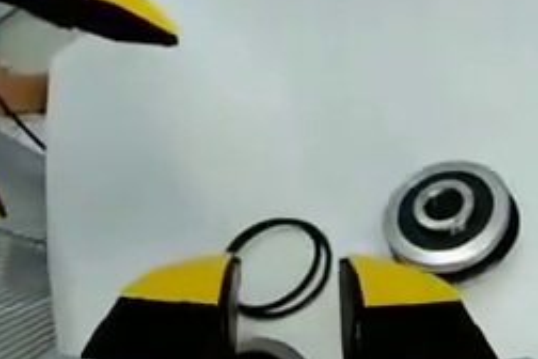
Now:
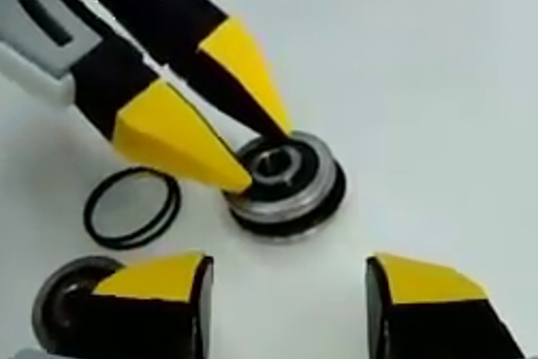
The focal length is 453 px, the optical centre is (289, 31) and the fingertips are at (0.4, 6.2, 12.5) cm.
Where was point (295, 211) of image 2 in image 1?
[475, 257]
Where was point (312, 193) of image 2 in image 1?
[490, 234]
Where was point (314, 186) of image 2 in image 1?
[492, 227]
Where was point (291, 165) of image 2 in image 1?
[464, 205]
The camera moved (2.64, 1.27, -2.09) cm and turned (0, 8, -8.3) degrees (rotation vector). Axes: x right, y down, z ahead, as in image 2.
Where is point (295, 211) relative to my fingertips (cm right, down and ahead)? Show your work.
Same point in image 1: (475, 257)
Lens distortion: too large to triangulate
Depth ~ 14.0 cm
Right of the camera ~ 0.2 cm
Down from the camera ~ 5.9 cm
From the fingertips = (right, down, depth) - fingertips = (0.2, 5.9, 14.0) - (0.4, 6.2, 12.5) = (-0.2, -0.3, 1.5) cm
Is that point where the fingertips would close? maybe
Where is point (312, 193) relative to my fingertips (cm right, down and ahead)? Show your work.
Same point in image 1: (490, 234)
Lens distortion: too large to triangulate
Depth ~ 14.3 cm
Right of the camera ~ 0.8 cm
Down from the camera ~ 5.3 cm
From the fingertips = (right, down, depth) - fingertips = (0.8, 5.3, 14.3) - (0.4, 6.2, 12.5) = (0.4, -0.9, 1.8) cm
Is that point where the fingertips would close? no
